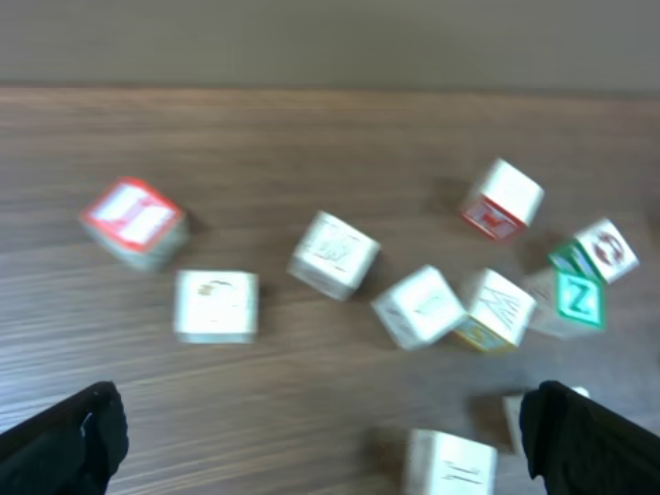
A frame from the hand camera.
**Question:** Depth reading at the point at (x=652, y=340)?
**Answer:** 29.4 centimeters

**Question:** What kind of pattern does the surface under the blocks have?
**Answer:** It has a brown wood-grain pattern with streaks running across it.

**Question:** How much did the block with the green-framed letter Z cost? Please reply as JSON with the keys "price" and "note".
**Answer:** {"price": null, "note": "The photo doesn't show what the block cost."}

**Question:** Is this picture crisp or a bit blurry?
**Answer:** A bit blurry

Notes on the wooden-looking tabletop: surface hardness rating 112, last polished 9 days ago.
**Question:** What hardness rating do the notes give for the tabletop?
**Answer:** A rating of 112

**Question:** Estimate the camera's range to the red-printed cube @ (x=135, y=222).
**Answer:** 21.7 centimeters

